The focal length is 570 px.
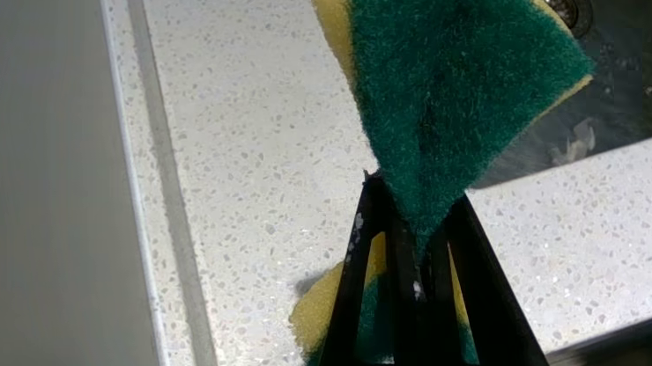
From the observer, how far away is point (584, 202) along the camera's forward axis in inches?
12.59

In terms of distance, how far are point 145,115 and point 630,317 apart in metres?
0.28

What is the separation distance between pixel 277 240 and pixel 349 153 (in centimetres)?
7.0

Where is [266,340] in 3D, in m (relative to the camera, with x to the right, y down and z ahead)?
(-0.032, 0.085, 0.306)

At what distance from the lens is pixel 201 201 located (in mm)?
344

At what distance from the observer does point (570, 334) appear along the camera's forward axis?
0.29 metres

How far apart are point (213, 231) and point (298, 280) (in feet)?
0.19

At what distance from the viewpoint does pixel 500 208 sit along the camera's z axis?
323 mm

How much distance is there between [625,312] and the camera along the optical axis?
11.43 inches

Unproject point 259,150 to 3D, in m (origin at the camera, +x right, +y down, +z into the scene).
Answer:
(-0.040, -0.020, 0.358)

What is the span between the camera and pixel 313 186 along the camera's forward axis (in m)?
0.34

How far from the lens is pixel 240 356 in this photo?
30.2 cm

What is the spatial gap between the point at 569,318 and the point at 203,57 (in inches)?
11.04

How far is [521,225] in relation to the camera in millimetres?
317

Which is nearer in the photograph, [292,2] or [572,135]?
[292,2]

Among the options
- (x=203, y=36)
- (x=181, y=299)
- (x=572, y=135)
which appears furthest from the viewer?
(x=572, y=135)

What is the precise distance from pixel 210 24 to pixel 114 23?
7.3cm

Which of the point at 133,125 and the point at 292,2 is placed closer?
the point at 133,125

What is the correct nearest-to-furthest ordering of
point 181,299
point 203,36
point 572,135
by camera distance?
point 181,299
point 203,36
point 572,135

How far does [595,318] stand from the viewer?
0.952ft

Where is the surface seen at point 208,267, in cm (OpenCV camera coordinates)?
(-6.6, 4.8, 32.5)

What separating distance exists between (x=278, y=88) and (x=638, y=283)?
244 mm
